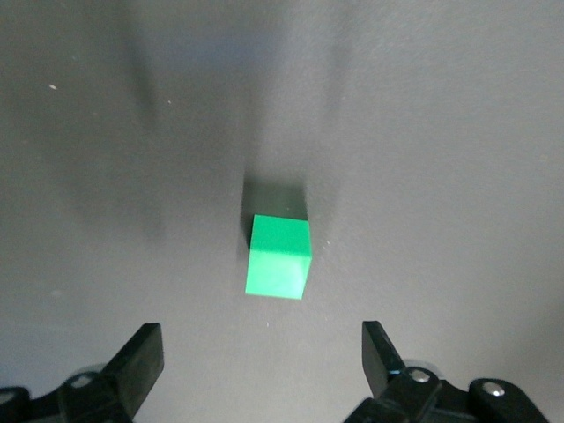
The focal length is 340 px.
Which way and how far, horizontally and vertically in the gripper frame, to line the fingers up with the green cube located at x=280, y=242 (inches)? Right: 0.3 in / up: 1.7 in.
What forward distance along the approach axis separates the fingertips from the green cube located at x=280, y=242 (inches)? 1.3 in.
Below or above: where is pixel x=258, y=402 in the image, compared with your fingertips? Below.
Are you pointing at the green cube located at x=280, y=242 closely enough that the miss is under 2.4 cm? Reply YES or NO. NO.
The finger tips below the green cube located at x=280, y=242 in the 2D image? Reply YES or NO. YES.
